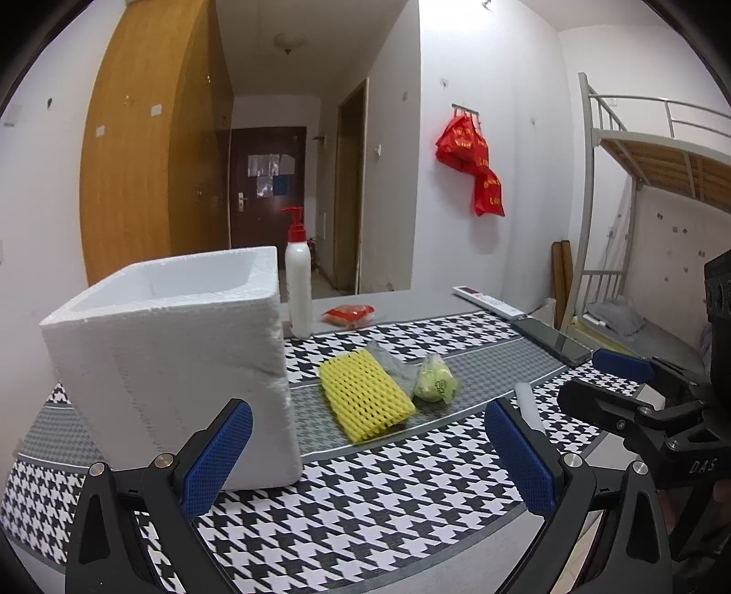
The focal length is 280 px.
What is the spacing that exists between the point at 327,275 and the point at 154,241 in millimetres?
2309

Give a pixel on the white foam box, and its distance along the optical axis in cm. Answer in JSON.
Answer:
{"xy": [174, 366], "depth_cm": 12.7}

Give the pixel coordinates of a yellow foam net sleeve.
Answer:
(367, 395)

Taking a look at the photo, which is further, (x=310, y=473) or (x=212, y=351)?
(x=310, y=473)

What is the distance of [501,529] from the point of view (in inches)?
5.96

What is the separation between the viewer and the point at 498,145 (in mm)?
1391

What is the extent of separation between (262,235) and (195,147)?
2.20 meters

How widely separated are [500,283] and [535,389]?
1.67 meters

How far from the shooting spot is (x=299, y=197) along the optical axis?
352.7 cm

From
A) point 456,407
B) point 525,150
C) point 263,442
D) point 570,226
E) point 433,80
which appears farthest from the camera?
point 570,226

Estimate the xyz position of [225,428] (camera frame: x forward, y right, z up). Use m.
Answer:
(0.085, -0.050, -0.039)

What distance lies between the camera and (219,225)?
2.54m

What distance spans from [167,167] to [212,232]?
133.2 centimetres

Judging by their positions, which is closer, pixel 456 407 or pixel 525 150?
pixel 456 407

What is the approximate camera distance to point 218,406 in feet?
0.48

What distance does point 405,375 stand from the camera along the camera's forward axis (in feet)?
1.09

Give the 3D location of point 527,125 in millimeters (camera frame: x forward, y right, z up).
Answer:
(1398, 1122, 1357)

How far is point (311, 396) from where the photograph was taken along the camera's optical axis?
30.6 centimetres

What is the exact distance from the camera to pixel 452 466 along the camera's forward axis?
218 mm
